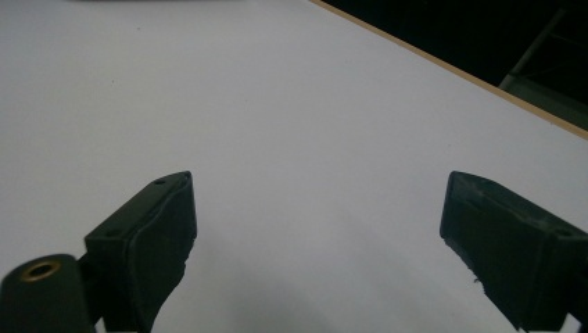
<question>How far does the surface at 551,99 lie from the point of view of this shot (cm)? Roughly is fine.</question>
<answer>133</answer>
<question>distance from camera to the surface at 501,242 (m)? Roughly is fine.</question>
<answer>0.07</answer>
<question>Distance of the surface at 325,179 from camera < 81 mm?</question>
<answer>No.</answer>
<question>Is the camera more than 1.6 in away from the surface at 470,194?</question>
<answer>Yes.</answer>
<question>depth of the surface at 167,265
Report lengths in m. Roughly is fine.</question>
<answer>0.07</answer>
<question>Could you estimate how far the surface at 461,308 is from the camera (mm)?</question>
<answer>140</answer>
